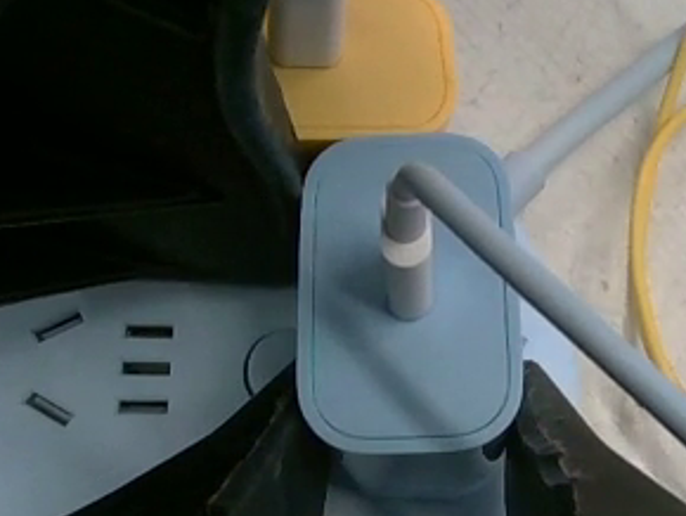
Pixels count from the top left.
**Question:** I want to know how far the blue plug at x=410, y=372 is from the camera. (Unit: centimetres) Roughly is fine.
**Answer:** 11

**Question:** From this vantage point, how far off is the spot at pixel x=57, y=337? (Unit: centimetres) Roughly is fine.
**Answer:** 16

**Question:** Of the socket at x=88, y=405 and the spot at pixel x=299, y=465, which is a longer way from the camera?
**Answer:** socket at x=88, y=405

**Question:** What's the spatial distance between the blue plug at x=410, y=372 and the socket at x=88, y=405? (Unit: centimetres) Roughly is fine.
**Answer:** 6

